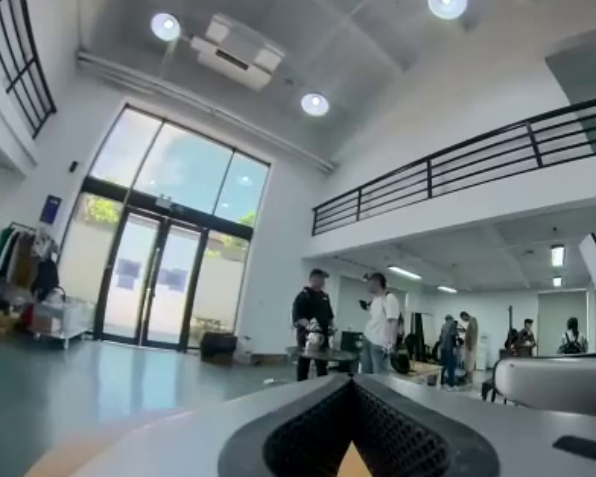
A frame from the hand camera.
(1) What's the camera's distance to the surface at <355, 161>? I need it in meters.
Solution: about 4.402 m
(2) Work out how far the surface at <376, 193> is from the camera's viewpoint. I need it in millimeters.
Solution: about 3654 mm
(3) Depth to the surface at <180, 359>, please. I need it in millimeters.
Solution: about 3153 mm
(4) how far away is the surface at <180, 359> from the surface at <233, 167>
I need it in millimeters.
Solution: about 3541 mm
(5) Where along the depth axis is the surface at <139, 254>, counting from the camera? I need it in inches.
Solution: about 140.2 in
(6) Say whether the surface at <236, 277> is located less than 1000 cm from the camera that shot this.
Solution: yep
